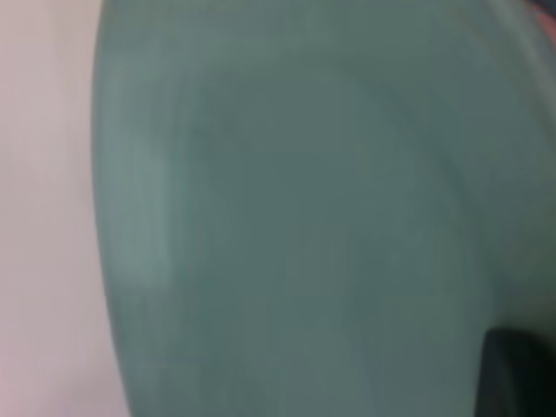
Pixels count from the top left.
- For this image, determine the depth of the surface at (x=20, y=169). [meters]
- Around 0.336 m.
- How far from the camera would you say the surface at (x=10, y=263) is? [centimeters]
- 34.0 cm.
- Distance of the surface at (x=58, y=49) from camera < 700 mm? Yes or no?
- yes
